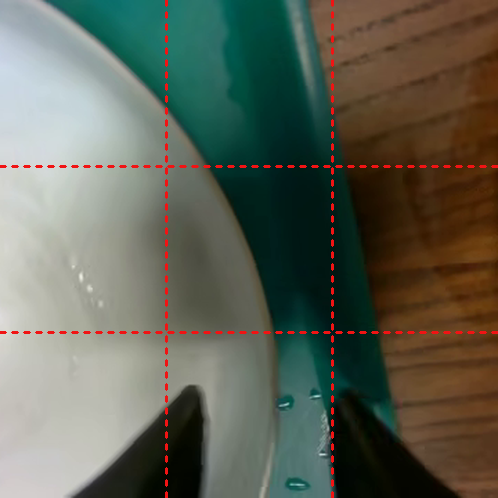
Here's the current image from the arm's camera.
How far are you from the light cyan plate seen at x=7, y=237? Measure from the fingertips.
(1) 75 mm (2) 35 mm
1
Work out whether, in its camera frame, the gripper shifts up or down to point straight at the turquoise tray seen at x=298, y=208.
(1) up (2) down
1
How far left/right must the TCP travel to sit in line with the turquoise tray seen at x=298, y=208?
right 8 mm
